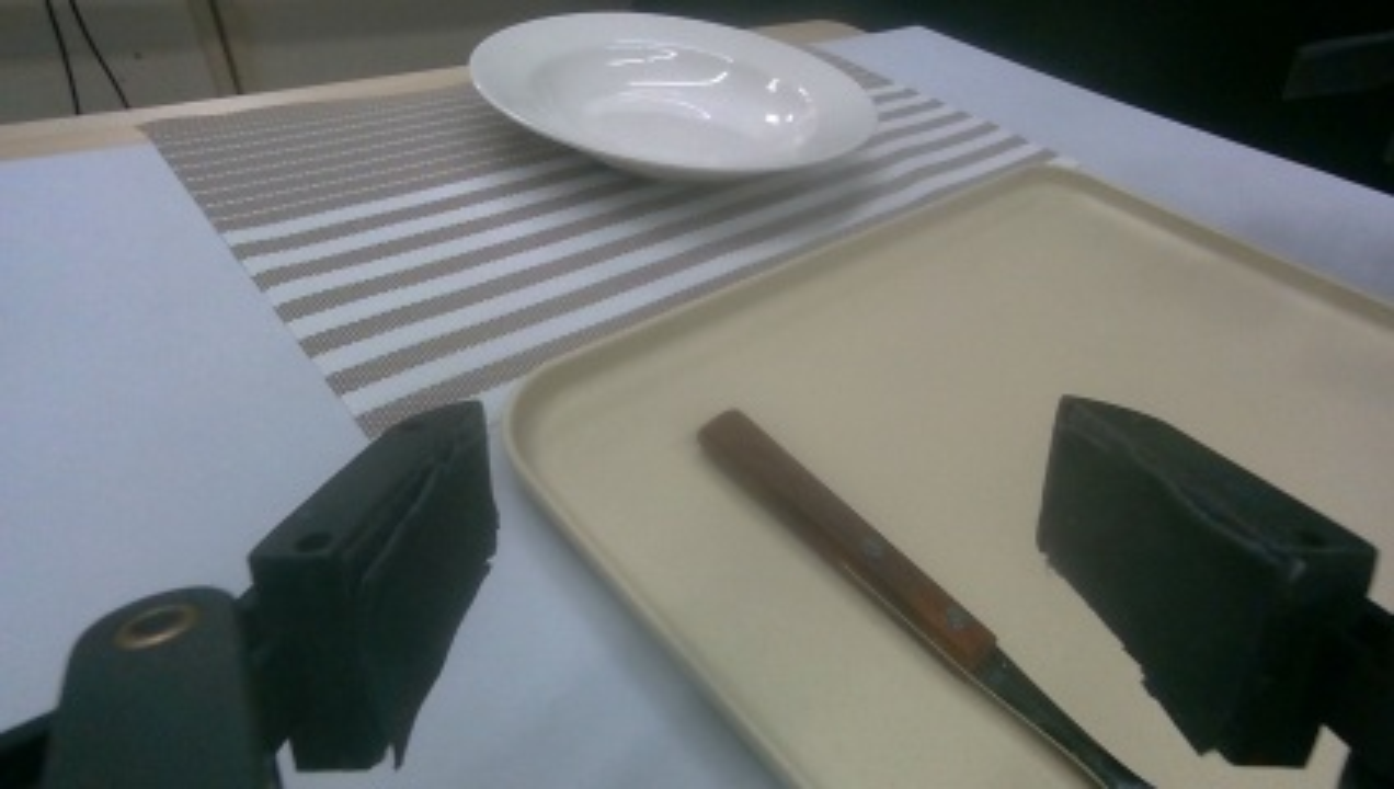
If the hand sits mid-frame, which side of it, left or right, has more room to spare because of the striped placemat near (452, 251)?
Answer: Right
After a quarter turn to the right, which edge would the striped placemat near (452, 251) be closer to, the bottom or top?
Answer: Top
